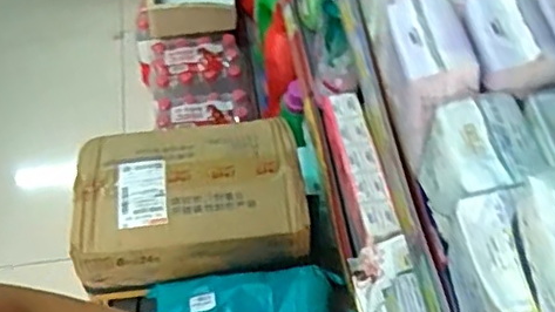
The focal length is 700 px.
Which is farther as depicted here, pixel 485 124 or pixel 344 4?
pixel 344 4

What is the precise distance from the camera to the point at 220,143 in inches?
46.85

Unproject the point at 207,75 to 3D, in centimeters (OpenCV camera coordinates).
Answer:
(-18.5, -20.9, 182.4)

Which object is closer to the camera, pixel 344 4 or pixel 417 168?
pixel 417 168

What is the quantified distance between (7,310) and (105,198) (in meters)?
0.787

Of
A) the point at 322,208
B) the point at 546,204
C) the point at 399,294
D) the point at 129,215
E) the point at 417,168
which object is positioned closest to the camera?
the point at 546,204

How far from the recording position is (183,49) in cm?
187.4

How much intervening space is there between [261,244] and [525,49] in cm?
58.6

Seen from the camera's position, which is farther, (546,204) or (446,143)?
(446,143)

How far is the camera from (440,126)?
0.582m

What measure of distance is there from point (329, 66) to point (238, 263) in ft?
1.191

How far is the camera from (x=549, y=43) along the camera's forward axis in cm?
57.9

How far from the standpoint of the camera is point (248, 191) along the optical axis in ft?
3.611

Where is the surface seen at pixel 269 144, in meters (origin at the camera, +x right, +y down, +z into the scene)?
(-0.015, -0.018, 1.174)

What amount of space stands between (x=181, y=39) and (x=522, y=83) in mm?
1455

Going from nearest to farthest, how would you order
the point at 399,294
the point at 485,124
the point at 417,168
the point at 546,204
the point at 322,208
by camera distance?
the point at 546,204
the point at 485,124
the point at 417,168
the point at 399,294
the point at 322,208

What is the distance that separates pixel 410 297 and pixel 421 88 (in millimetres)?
341

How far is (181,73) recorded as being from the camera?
5.999 ft

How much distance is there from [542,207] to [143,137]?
86.2cm

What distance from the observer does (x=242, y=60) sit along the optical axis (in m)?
1.821

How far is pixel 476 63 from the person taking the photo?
0.582 meters

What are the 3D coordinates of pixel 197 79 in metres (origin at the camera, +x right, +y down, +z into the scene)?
(-0.210, -0.200, 1.826)

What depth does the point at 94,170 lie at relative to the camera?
1149 mm
